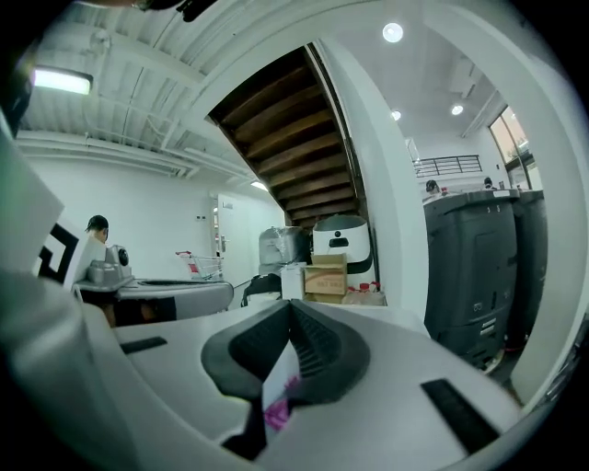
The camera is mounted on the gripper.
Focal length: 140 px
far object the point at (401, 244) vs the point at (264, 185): point at (264, 185)
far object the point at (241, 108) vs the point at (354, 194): point at (354, 194)
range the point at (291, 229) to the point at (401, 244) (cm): 128
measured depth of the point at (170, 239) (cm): 183
